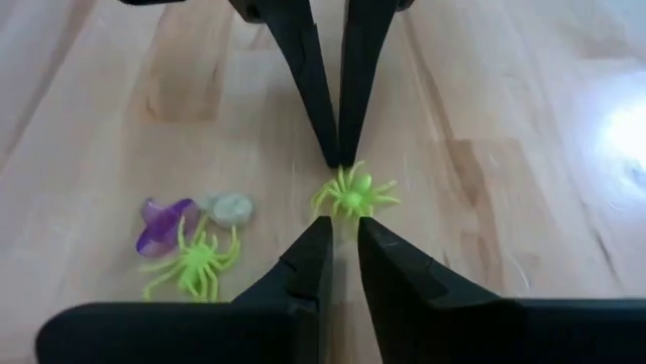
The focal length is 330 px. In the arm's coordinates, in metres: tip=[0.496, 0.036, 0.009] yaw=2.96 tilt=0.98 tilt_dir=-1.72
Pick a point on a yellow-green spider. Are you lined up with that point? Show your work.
Yellow-green spider: at (353, 193)
Going straight down, the gripper lands at: (352, 244)
Offset right in the picture ≈ 0.002 m
Offset up in the picture ≈ 0.019 m
Picture right, in the arm's axes = (cos(yaw), sin(yaw)) = (cos(2.96), sin(2.96)) = (-0.984, 0.181)
Picture up, in the arm's axes = (-sin(yaw), cos(yaw)) = (-0.181, -0.984)
Move = offset right × picture right + offset up × picture up = 0.002 × (-0.984, 0.181) + 0.019 × (-0.181, -0.984) = (-0.005, -0.018) m
Goal = tip + move = (0.496, 0.036) + (-0.005, -0.018) = (0.491, 0.018) m
Distance to move = √((-0.005)² + (-0.018)²) = 0.019 m
Lined up (within 0.02 m)? 0.019 < 0.02, so yes
